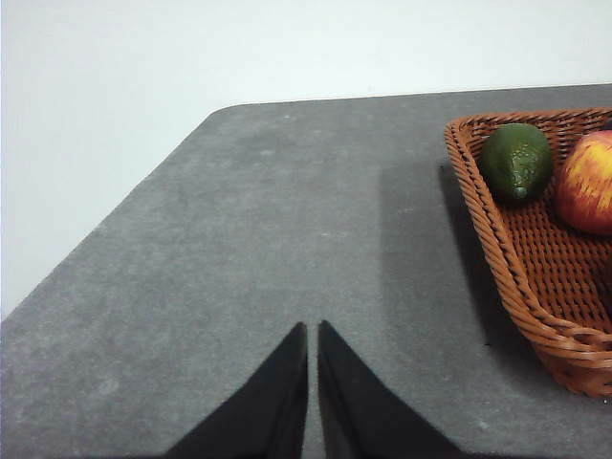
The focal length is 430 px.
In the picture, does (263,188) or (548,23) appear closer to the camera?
(263,188)

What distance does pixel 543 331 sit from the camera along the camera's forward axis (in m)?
0.189

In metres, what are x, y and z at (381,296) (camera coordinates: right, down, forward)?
(0.047, 0.047, 0.304)

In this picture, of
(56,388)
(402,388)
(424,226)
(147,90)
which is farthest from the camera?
(147,90)

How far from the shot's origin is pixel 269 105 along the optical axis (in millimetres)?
744

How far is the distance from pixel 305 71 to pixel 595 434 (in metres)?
0.621

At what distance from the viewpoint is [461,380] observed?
0.793ft

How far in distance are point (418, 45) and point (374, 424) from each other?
67.9cm

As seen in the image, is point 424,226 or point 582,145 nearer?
point 582,145

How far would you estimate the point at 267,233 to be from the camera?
1.268ft

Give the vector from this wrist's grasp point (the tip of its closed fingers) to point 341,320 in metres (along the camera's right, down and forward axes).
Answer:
(0.018, 0.031, 0.165)

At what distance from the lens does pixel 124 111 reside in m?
0.765

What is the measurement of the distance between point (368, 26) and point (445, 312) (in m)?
0.516

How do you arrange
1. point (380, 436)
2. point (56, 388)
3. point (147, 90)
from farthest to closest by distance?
point (147, 90)
point (56, 388)
point (380, 436)

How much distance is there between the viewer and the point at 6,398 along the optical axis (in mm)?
260

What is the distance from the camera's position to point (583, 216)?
30.5 centimetres

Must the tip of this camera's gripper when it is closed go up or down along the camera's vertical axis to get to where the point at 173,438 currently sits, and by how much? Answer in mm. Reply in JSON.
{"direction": "down", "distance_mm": 79}

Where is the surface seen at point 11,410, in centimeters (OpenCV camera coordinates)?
(-17.5, 10.5, 25.2)

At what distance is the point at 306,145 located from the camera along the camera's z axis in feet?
1.835

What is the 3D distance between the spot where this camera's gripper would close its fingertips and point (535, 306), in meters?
0.126

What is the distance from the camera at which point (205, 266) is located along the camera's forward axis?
354 millimetres

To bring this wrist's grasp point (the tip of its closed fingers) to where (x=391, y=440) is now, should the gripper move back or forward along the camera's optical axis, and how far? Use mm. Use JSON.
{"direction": "back", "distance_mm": 53}

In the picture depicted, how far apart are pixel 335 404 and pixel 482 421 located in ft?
0.544

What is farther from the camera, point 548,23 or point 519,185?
point 548,23

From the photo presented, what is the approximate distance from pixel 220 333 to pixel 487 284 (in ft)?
0.611

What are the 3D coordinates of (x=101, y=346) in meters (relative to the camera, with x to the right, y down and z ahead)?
(-0.140, 0.077, 0.289)

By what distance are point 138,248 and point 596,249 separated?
364mm
